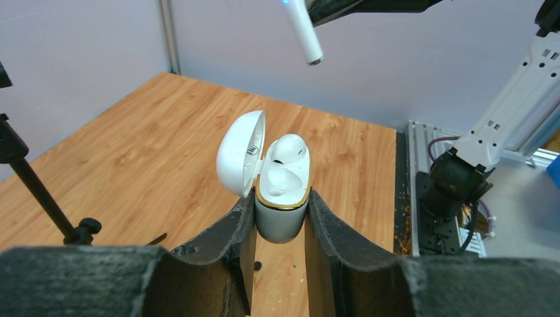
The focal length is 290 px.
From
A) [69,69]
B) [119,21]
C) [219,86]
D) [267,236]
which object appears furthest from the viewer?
[219,86]

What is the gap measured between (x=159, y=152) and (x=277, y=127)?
0.920ft

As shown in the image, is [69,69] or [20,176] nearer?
[20,176]

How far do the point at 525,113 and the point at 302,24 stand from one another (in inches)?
17.76

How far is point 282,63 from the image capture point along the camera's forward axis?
0.799m

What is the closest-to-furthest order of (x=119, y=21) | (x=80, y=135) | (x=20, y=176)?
(x=20, y=176)
(x=80, y=135)
(x=119, y=21)

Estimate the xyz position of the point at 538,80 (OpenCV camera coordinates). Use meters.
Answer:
(0.336, -0.106, 0.375)

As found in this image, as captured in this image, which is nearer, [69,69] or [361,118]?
[69,69]

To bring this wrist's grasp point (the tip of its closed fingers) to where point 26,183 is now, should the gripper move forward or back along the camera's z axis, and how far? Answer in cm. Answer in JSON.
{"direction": "forward", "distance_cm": 7.5}

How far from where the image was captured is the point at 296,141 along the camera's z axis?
13.5 cm

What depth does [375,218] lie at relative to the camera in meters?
0.541

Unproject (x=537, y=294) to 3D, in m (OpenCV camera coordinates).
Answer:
(0.029, 0.015, 0.033)

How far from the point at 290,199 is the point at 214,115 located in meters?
0.652

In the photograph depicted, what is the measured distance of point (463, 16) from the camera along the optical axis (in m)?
0.577

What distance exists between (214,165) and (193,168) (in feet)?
0.140

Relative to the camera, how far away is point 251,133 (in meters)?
0.113

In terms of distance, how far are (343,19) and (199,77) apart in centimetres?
47.7

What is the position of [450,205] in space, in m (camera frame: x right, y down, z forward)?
(0.302, 0.082, 0.518)

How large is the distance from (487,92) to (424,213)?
37.9 cm

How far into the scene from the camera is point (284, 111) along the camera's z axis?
77.3 centimetres

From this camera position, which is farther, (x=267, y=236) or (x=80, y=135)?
(x=80, y=135)

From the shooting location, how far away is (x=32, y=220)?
465 mm

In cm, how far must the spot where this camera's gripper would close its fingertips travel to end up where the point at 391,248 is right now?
41.7

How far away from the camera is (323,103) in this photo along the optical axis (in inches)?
33.06

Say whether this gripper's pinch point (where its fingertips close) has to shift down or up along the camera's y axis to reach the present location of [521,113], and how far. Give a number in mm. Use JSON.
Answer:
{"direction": "up", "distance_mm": 84}

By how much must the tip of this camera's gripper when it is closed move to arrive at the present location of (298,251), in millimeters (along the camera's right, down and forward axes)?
(23, 133, 325)

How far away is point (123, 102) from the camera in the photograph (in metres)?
0.728
